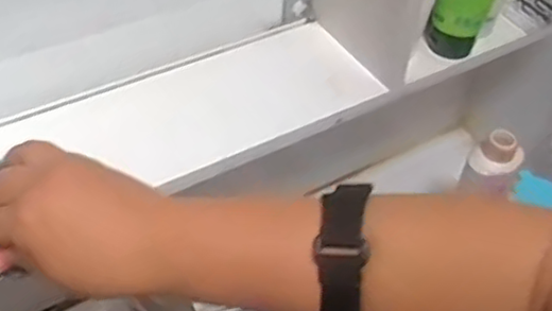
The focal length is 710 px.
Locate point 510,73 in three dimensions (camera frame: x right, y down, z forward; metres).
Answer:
(0.246, -0.086, 0.741)

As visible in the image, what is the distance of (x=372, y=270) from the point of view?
35.9 centimetres

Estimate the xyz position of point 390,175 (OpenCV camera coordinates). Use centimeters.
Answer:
(13.5, 2.4, 83.4)

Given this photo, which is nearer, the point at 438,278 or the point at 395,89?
the point at 438,278

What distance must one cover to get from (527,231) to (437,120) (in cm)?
47.9

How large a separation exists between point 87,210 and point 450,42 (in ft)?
1.109

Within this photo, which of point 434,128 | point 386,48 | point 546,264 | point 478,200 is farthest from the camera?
point 434,128

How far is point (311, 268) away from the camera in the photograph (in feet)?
1.195

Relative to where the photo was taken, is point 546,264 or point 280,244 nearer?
point 546,264

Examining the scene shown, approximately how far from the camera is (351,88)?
0.546 m

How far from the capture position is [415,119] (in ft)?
2.673

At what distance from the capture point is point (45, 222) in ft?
1.239

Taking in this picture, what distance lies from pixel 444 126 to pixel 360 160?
105mm

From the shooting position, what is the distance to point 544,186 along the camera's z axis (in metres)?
0.630

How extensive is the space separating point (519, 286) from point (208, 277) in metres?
0.155

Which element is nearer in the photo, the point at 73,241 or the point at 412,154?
the point at 73,241

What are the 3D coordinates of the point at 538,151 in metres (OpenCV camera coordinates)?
(0.299, -0.005, 0.800)

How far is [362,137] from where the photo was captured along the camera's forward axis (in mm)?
826

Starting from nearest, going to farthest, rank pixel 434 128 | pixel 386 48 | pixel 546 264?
pixel 546 264 < pixel 386 48 < pixel 434 128

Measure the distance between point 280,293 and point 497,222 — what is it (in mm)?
116

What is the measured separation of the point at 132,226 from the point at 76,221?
29 millimetres

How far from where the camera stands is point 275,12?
598 millimetres

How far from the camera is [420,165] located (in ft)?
2.732
